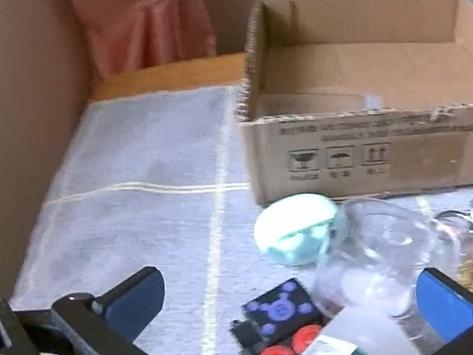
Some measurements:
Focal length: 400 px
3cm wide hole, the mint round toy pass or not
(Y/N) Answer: N
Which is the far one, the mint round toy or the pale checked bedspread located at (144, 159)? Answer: The pale checked bedspread
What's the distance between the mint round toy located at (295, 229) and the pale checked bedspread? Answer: 16.3cm
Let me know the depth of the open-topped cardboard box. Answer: 25.9cm
